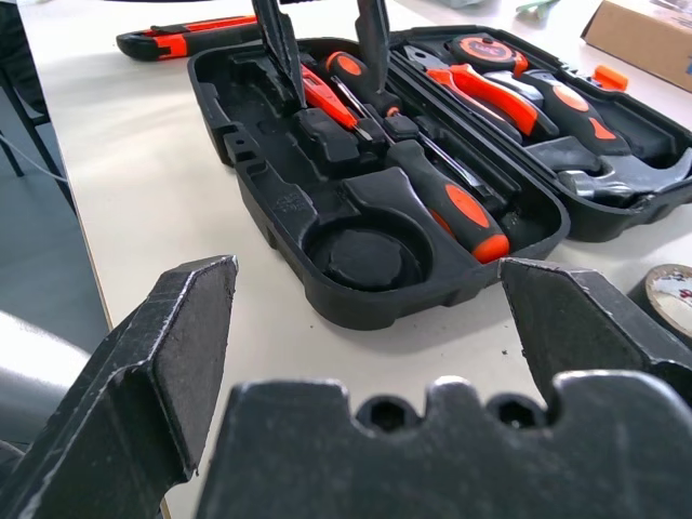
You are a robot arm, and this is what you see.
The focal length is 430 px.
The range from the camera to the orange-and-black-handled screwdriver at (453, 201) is 21 cm.
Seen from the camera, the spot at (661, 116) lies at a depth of 30 cm.
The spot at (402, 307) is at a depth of 17 cm.
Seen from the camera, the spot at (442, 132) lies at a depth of 27 cm.
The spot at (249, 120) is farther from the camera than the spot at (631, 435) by 24 cm.
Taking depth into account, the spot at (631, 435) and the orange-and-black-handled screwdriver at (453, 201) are 17 cm apart.
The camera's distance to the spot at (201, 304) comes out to 8 cm.
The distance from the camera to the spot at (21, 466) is 5 cm.
